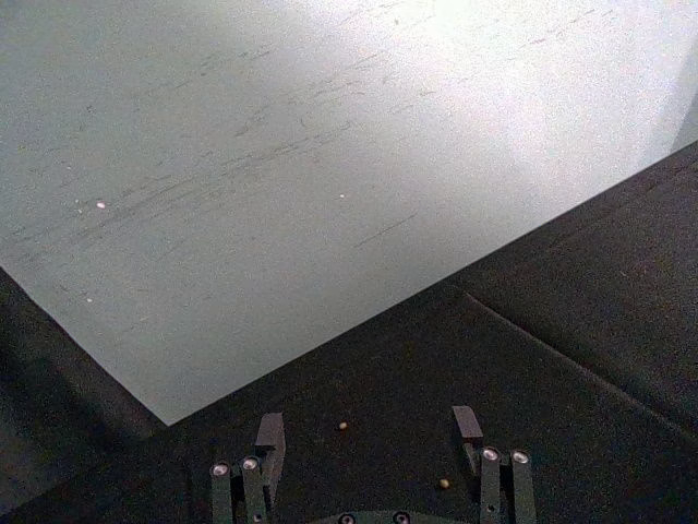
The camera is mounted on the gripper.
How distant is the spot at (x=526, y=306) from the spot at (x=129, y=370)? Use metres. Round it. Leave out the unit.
0.61
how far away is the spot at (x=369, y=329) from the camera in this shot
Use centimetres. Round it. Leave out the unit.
42
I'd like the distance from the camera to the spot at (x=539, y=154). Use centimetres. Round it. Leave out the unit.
80
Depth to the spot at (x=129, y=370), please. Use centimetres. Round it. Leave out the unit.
69
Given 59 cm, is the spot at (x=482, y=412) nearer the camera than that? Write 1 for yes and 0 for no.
1
